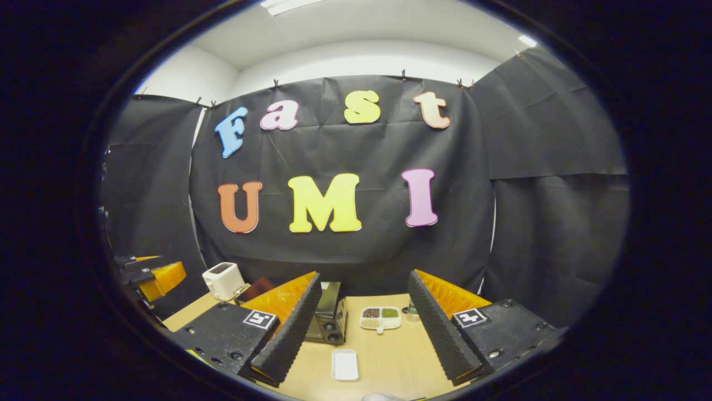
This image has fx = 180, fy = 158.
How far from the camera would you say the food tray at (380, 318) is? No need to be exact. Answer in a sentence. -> It's about 554 millimeters away.
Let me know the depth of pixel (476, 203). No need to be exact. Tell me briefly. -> Close to 751 millimeters.
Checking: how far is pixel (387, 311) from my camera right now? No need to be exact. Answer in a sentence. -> It's roughly 593 millimeters from the lens.
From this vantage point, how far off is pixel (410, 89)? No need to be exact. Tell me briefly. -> About 782 millimeters from the camera.
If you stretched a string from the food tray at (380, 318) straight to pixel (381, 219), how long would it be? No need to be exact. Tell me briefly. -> Roughly 493 millimeters.
